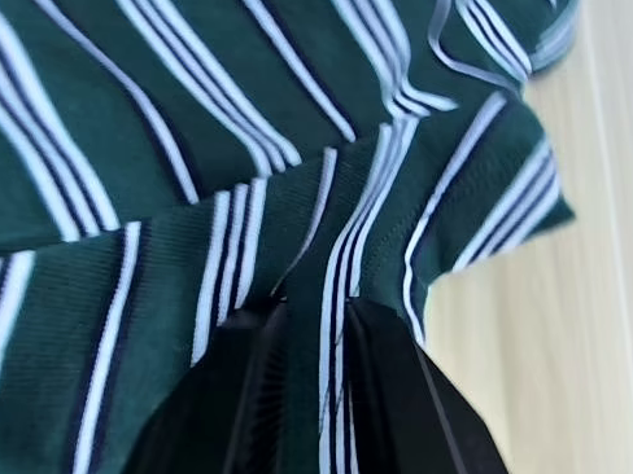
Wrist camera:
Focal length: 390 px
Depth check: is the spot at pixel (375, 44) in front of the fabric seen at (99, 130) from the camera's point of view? No
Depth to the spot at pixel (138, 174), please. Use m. 0.095
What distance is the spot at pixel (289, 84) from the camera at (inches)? 4.4
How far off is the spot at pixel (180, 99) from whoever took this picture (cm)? 10.3
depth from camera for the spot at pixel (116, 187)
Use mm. 93
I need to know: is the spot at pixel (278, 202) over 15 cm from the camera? No
